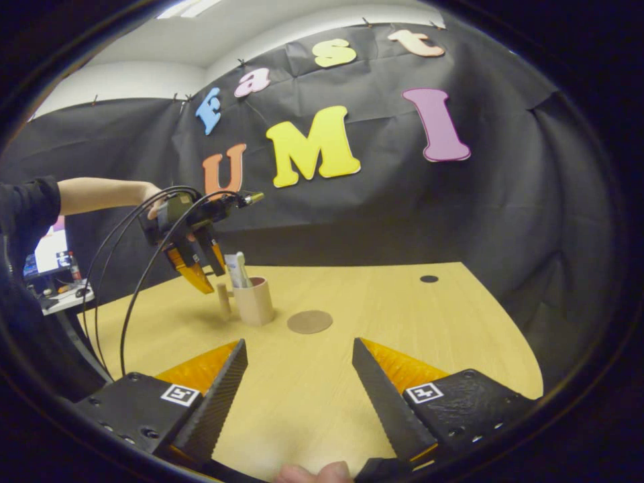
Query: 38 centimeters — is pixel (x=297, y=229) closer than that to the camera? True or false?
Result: false
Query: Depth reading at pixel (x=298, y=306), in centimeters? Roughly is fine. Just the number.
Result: 49
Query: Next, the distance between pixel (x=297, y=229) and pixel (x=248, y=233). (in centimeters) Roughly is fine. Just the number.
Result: 25
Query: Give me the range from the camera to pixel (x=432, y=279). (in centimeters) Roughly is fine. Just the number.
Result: 53
